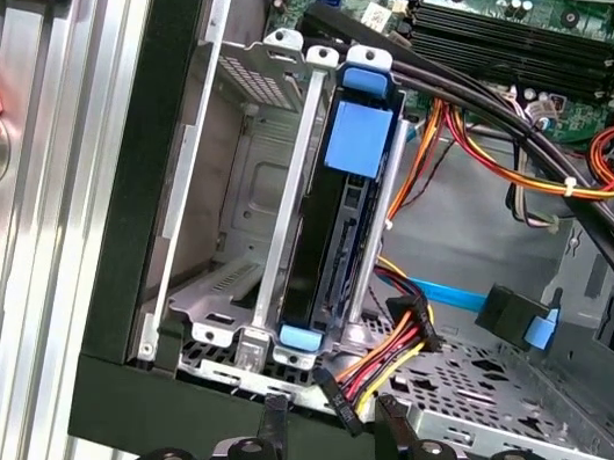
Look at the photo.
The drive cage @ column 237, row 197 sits 339 mm from the camera.
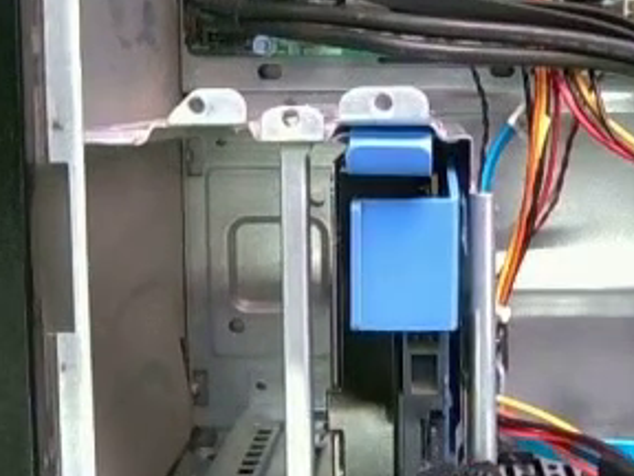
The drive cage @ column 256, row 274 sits 334 mm from the camera.
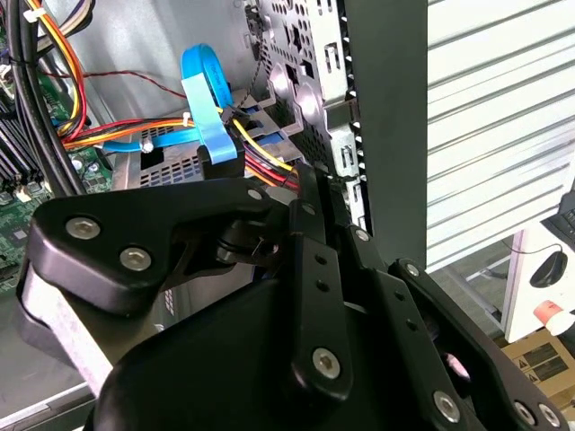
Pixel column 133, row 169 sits 224 mm from the camera.
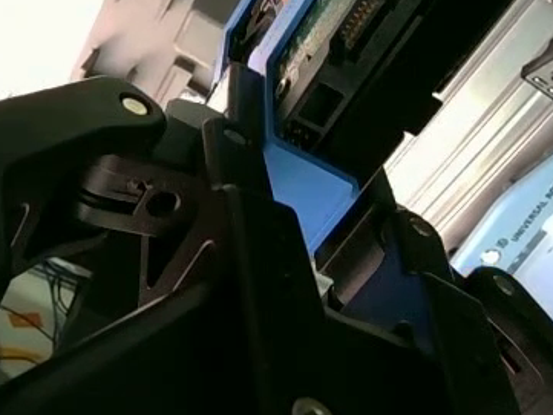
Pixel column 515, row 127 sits 525 mm from the camera.
